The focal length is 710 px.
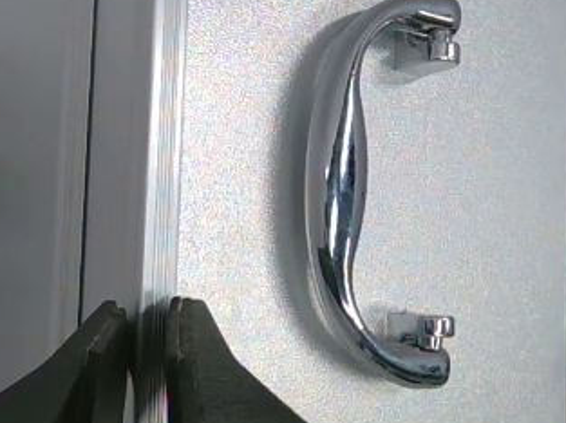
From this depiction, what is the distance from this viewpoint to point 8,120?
233 mm

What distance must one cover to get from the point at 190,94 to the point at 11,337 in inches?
4.21

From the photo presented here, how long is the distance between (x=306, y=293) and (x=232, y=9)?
67 millimetres

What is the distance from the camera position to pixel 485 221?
20.8 centimetres

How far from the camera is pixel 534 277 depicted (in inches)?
8.65

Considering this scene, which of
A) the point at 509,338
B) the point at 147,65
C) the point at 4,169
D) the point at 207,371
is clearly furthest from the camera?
the point at 4,169

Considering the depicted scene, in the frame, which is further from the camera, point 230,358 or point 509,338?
point 509,338

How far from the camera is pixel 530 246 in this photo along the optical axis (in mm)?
219

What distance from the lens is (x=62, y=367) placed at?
0.323ft

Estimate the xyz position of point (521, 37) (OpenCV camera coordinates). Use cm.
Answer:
(6.9, -5.1, 22.1)

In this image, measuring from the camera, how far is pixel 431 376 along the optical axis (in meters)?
0.179

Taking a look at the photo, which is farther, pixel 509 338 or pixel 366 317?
pixel 509 338

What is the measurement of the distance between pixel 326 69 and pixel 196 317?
7.1 centimetres

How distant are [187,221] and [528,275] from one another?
4.52 inches

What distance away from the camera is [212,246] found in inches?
6.08

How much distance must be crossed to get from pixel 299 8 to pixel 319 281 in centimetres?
6.5

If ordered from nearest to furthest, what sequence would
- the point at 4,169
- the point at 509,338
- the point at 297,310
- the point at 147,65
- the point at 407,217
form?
the point at 147,65 → the point at 297,310 → the point at 407,217 → the point at 509,338 → the point at 4,169

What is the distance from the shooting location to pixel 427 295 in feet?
0.636

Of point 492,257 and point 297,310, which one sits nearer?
point 297,310

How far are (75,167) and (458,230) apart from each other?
0.104 meters

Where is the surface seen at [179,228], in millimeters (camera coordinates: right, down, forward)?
(-22, 4, 149)

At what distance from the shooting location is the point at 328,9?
17.6 cm

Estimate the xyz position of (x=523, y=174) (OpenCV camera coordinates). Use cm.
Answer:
(6.9, -1.1, 21.9)
